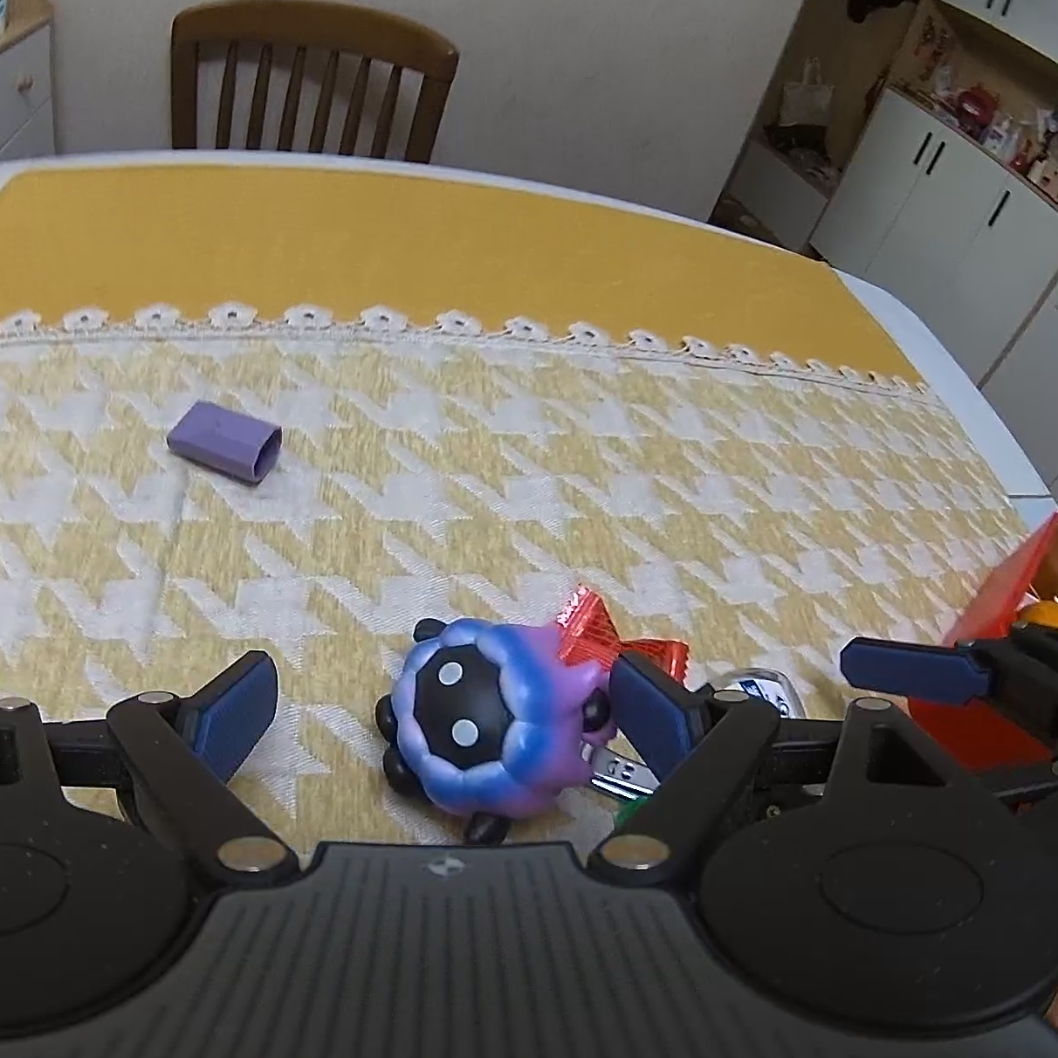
- the small purple cap observed depth: 0.215 m.
- the wooden chair observed depth: 0.748 m.
- the small purple cap width, estimated: 0.022 m.
